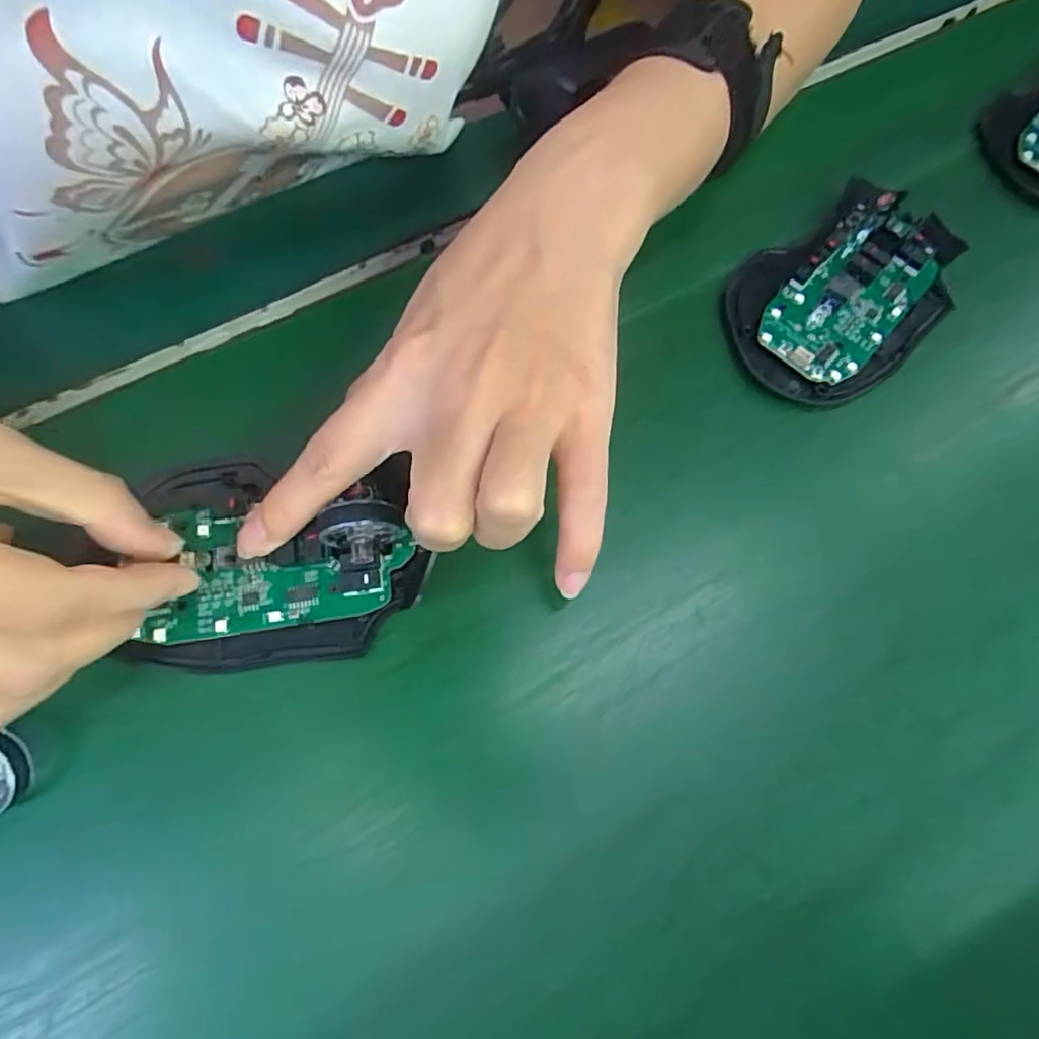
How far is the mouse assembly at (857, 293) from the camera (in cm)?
26.4
